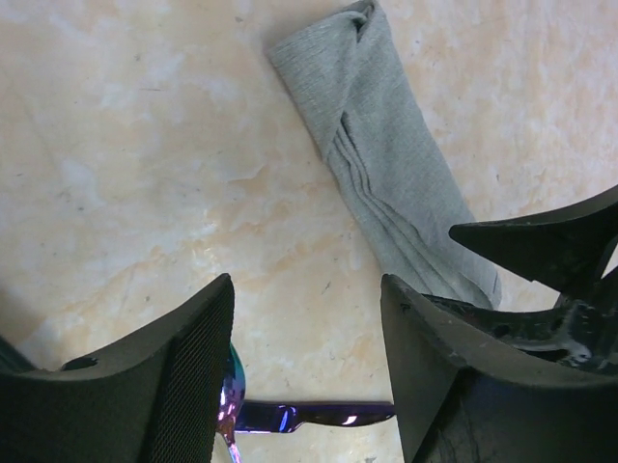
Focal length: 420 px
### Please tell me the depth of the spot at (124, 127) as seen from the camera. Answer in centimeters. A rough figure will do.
Approx. 21cm

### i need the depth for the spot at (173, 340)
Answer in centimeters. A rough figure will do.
Approx. 9cm

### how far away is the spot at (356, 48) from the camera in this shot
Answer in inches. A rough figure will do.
Approx. 11in

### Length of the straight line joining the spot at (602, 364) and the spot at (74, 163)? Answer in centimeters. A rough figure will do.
Approx. 24cm

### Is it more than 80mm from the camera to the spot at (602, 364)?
Yes

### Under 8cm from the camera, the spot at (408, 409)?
No

